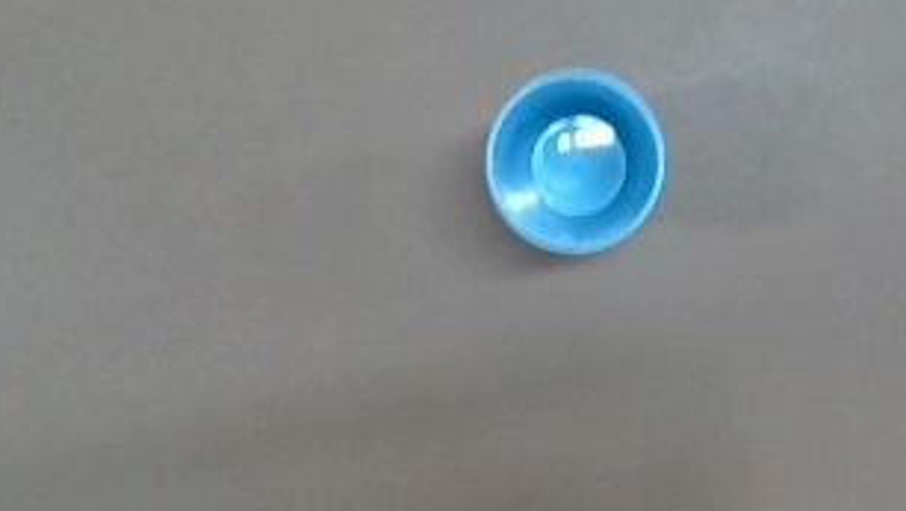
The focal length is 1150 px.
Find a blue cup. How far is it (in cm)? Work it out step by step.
Position in the image: (573, 152)
Endpoints: (575, 69), (575, 252)
Apparent size = 252 − 69 = 183 px
Real size ≈ 9.2 cm
Distance from the camera = focal length × real size / apparent size = 1150 × 9.2 / 183 = 57.8 cm
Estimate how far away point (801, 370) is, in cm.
64.5
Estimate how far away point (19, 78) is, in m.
0.626
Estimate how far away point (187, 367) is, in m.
0.647
